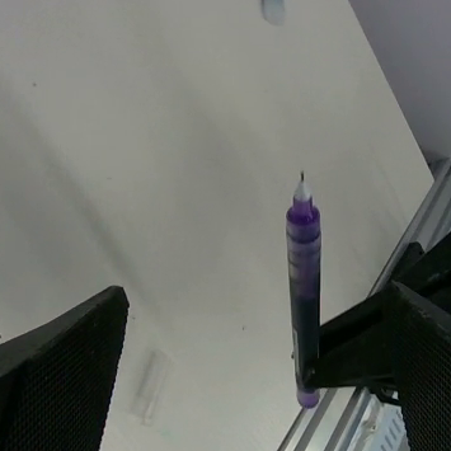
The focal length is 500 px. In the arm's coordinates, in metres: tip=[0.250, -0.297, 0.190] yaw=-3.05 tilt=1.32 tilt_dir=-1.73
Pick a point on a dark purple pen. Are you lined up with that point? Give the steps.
Dark purple pen: pixel (304, 238)
Where the gripper would land if lowered straight down: (28, 346)
Gap right in the image ≈ 0.002 m
Gap up in the image ≈ 0.014 m
Image right, in the arm's axes = (cos(yaw), sin(yaw)) = (cos(-3.05), sin(-3.05)) = (-0.996, -0.091)
Image up, in the arm's axes = (-sin(yaw), cos(yaw)) = (0.091, -0.996)
Move = gap right × image right + gap up × image up = 0.002 × (-0.996, -0.091) + 0.014 × (0.091, -0.996) = (-0.001, -0.014) m
Target = tip + move = (0.250, -0.297) + (-0.001, -0.014) = (0.249, -0.311) m
Distance to move = √((-0.001)² + (-0.014)²) = 0.014 m
Lined up (within 0.02 m)? 0.014 < 0.02, so yes
